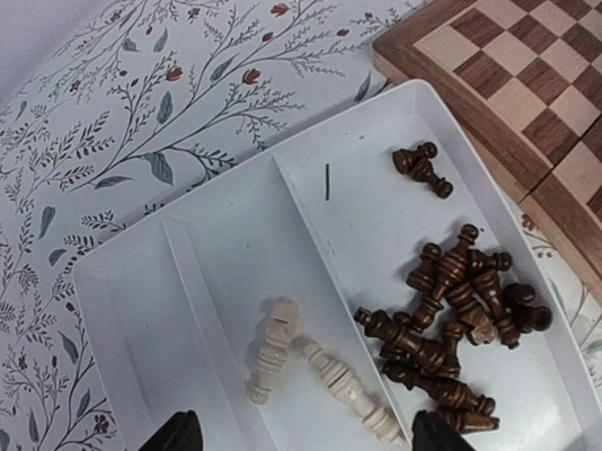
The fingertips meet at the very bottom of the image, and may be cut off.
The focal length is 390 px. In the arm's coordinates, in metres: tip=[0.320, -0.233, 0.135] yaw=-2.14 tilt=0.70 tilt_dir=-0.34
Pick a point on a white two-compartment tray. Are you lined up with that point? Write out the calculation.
White two-compartment tray: at (311, 230)
Going straight down, the gripper lands at: (345, 378)
Gap right in the picture ≈ -0.018 m
Gap up in the picture ≈ 0.084 m
Picture right, in the arm's axes = (cos(yaw), sin(yaw)) = (cos(-2.14), sin(-2.14)) = (-0.539, -0.842)
Picture up, in the arm's axes = (-sin(yaw), cos(yaw)) = (0.842, -0.539)
Move = gap right × picture right + gap up × picture up = -0.018 × (-0.539, -0.842) + 0.084 × (0.842, -0.539) = (0.080, -0.030) m
New position = tip + move = (0.320, -0.233) + (0.080, -0.030) = (0.400, -0.263) m
Length of the move = √(0.080² + (-0.030)²) = 0.085 m
Lined up (within 0.02 m)? 0.085 ≥ 0.02, so no
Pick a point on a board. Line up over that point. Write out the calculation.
Board: at (547, 62)
Going straight down, the gripper lands at: (345, 378)
Gap right in the picture ≈ 0.148 m
Gap up in the picture ≈ 0.192 m
Picture right, in the arm's axes = (cos(yaw), sin(yaw)) = (cos(-2.14), sin(-2.14)) = (-0.539, -0.842)
Picture up, in the arm's axes = (-sin(yaw), cos(yaw)) = (0.842, -0.539)
Move = gap right × picture right + gap up × picture up = 0.148 × (-0.539, -0.842) + 0.192 × (0.842, -0.539) = (0.082, -0.228) m
New position = tip + move = (0.320, -0.233) + (0.082, -0.228) = (0.402, -0.461) m
Length of the move = √(0.082² + (-0.228)²) = 0.242 m
Lined up before moving (within 0.02 m)? 0.242 ≥ 0.02, so no
